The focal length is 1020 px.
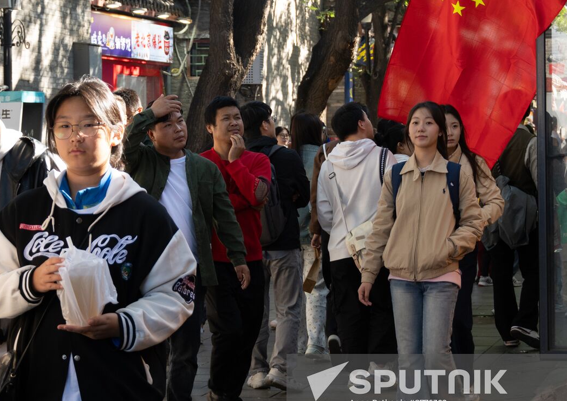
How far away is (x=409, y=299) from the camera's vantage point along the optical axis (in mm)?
5707

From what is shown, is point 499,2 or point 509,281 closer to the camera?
point 499,2

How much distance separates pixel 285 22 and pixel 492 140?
2278 centimetres

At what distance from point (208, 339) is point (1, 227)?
21.1 feet

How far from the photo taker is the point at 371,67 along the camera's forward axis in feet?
88.2

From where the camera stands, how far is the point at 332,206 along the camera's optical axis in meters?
7.16

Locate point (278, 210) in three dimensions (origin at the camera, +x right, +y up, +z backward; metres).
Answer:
(-0.04, -0.07, -7.36)

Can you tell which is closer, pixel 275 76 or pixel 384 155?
pixel 384 155

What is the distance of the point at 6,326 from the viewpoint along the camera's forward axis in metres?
3.31

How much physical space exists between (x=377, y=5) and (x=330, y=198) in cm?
1143

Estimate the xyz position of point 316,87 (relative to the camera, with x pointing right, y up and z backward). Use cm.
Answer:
(51, 173, -1571)

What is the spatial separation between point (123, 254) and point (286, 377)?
4.50 meters

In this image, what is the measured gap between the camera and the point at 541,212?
6985 mm

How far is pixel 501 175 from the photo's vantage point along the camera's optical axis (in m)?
8.83

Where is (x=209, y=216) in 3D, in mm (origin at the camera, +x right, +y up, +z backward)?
(-438, -93, -6031)

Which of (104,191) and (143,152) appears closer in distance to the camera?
(104,191)

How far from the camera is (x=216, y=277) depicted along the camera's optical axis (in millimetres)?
5935

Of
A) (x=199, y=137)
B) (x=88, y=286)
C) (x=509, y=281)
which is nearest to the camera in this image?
(x=88, y=286)

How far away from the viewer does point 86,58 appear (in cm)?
1691

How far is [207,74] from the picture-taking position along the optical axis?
13.1m

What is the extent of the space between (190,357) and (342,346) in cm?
136

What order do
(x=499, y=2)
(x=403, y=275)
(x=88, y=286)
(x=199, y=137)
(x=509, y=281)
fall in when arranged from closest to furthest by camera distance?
(x=88, y=286) → (x=403, y=275) → (x=499, y=2) → (x=509, y=281) → (x=199, y=137)

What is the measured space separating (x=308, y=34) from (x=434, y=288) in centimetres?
2664
